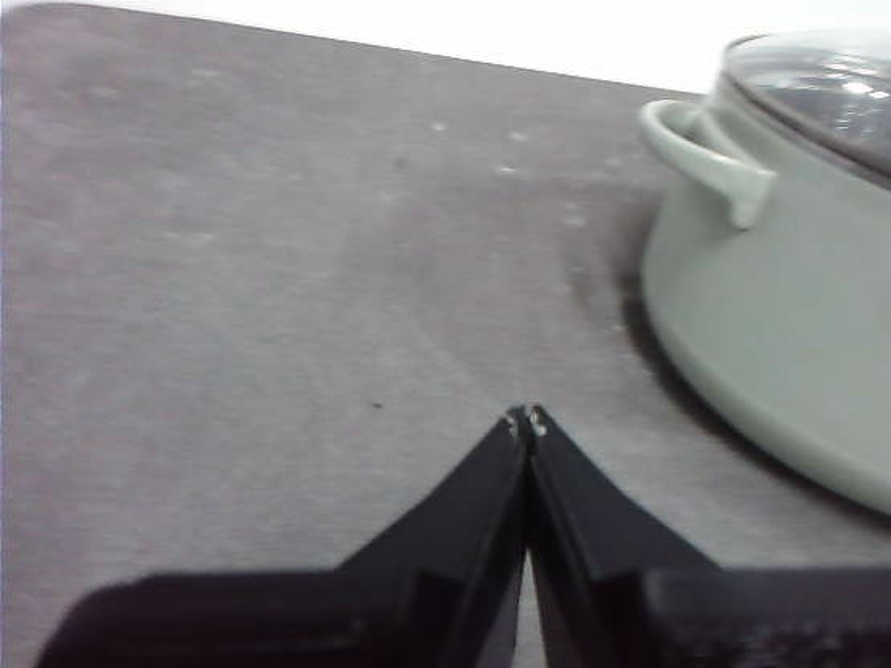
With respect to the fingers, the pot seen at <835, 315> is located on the right.
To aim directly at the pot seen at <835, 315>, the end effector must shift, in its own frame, down.
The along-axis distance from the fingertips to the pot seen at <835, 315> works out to 13 cm.
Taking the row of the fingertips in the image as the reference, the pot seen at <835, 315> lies above it.
